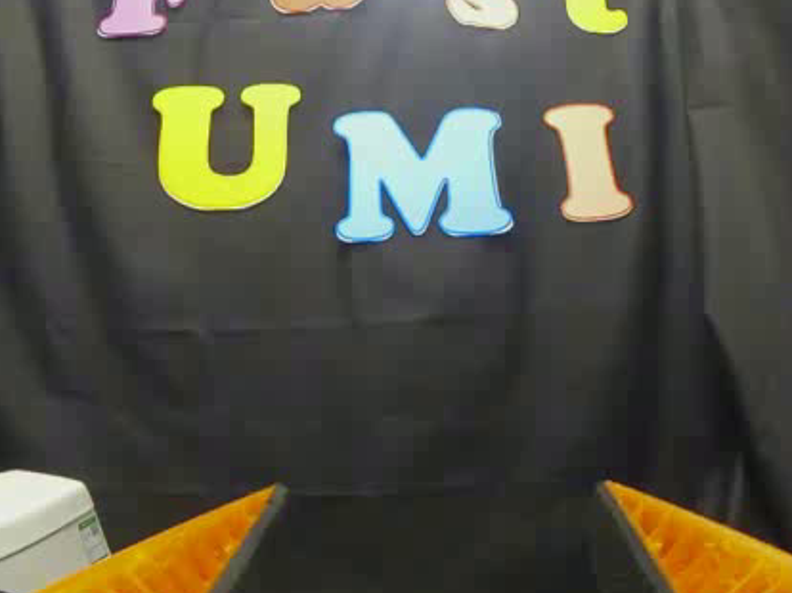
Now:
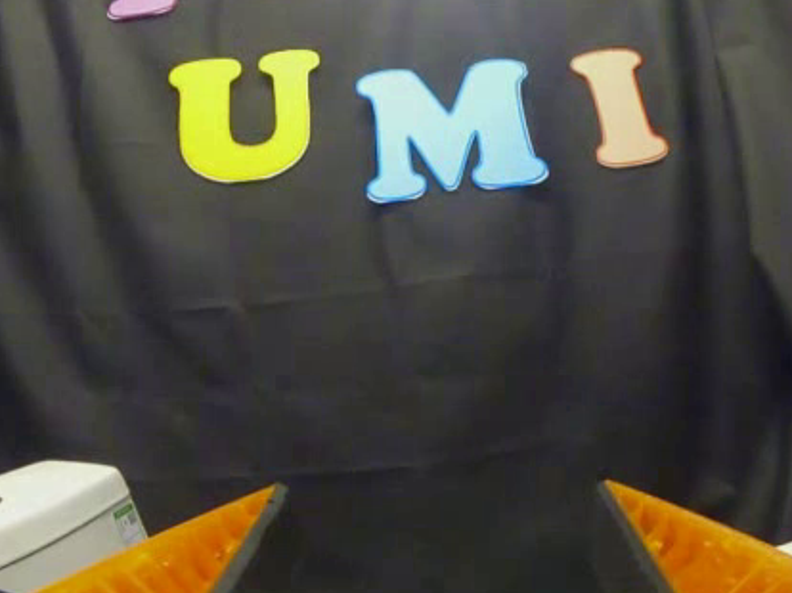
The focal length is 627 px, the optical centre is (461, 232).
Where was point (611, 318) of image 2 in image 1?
[563, 366]
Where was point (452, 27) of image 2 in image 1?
[432, 72]
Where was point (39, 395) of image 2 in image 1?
[4, 404]
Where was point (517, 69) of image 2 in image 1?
[491, 119]
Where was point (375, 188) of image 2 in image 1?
[345, 227]
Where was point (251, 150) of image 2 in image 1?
[227, 179]
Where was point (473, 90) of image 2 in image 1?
[447, 137]
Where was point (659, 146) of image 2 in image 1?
[623, 203]
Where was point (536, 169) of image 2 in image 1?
[502, 219]
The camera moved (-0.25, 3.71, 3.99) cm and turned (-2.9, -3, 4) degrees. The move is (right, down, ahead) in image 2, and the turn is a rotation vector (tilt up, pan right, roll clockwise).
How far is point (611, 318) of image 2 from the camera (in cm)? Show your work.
Same point in image 1: (563, 366)
Lens distortion: too large to triangulate
Depth by eye ≈ 116.8 cm
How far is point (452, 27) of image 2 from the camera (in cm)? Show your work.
Same point in image 1: (432, 72)
Lens distortion: too large to triangulate
Depth by eye ≈ 131.6 cm
